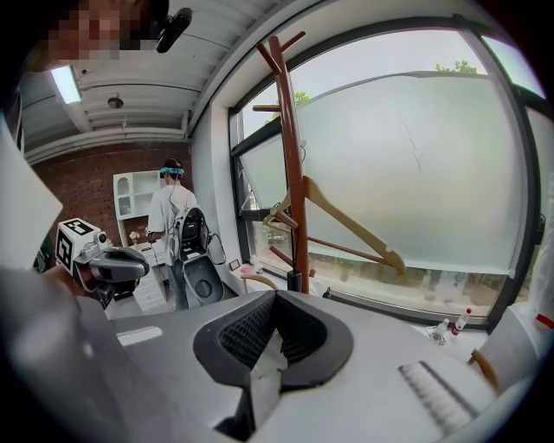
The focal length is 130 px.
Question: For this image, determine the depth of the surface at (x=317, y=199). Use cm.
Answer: Around 26.3 centimeters

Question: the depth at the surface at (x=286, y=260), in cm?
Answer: Around 34.1 centimeters

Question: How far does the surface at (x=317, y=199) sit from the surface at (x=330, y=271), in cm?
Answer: Around 103.0 centimeters

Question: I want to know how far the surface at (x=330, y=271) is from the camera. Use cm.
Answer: Around 109.3 centimeters

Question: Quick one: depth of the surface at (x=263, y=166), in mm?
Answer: Around 1340 millimeters

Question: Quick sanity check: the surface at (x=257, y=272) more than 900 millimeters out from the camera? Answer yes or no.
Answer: Yes

